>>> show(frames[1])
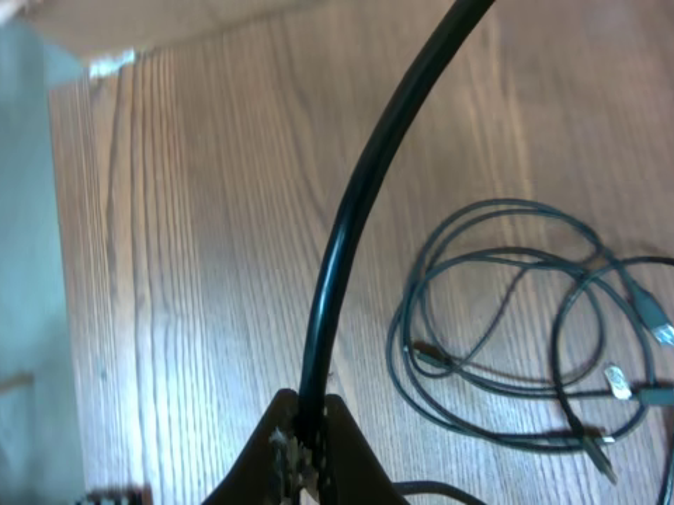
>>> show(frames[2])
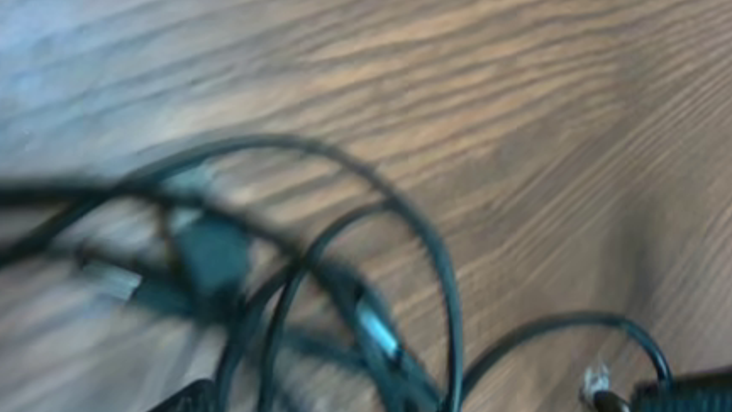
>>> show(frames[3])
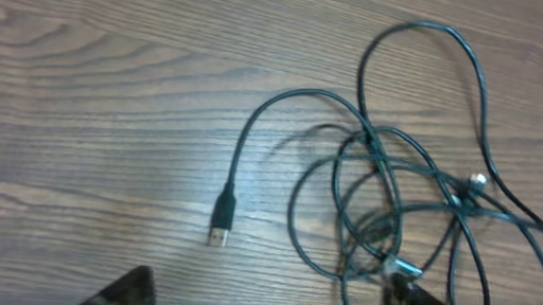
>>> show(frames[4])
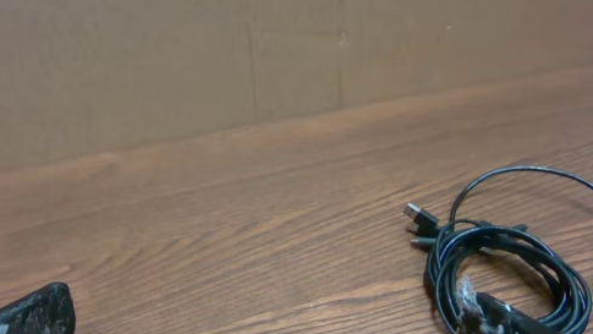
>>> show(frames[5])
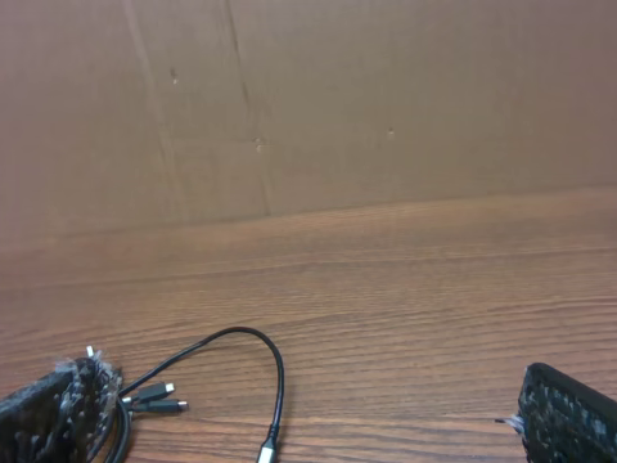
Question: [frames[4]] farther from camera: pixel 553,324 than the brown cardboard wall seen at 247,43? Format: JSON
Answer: {"estimate": false}

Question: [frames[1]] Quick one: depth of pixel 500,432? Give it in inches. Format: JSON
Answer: {"estimate_in": 13.6}

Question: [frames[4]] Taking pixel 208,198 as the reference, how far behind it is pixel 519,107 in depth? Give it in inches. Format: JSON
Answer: {"estimate_in": 7.2}

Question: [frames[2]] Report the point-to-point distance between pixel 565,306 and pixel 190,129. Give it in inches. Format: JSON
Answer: {"estimate_in": 7.0}

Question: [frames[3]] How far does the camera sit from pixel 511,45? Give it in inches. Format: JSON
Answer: {"estimate_in": 14.8}

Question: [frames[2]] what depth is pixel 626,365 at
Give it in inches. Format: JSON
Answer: {"estimate_in": 10.8}

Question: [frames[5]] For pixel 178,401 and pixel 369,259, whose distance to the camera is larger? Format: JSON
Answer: {"estimate": "pixel 369,259"}

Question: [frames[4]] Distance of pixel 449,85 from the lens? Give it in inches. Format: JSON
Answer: {"estimate_in": 28.9}

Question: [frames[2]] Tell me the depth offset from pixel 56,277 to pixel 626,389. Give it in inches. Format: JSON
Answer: {"estimate_in": 5.4}

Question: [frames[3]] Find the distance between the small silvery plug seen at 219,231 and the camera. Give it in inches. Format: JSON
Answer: {"estimate_in": 10.4}

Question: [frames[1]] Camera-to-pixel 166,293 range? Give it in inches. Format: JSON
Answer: {"estimate_in": 15.9}

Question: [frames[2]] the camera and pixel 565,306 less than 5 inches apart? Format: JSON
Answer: {"estimate": false}

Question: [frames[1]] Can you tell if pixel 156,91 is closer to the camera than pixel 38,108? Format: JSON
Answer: {"estimate": true}

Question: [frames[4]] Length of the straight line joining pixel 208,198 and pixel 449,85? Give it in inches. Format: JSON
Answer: {"estimate_in": 19.8}

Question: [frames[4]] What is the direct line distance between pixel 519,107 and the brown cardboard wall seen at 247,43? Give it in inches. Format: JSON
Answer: {"estimate_in": 17.0}

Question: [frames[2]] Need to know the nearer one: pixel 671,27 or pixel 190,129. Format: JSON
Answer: {"estimate": "pixel 190,129"}

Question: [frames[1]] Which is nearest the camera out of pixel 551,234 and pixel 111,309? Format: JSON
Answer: {"estimate": "pixel 551,234"}

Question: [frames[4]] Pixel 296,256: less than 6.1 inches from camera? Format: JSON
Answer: {"estimate": false}

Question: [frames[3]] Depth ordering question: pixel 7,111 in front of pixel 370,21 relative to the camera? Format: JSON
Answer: {"estimate": true}

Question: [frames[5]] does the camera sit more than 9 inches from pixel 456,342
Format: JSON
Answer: {"estimate": true}

